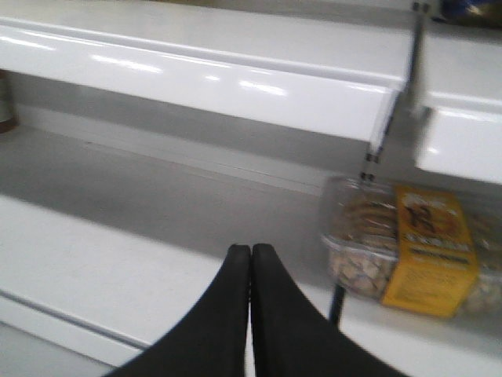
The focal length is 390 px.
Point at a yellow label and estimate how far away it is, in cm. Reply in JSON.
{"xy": [434, 275], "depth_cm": 38.7}
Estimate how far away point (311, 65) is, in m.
0.213
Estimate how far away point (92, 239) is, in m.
0.533
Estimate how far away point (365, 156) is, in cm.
59.1
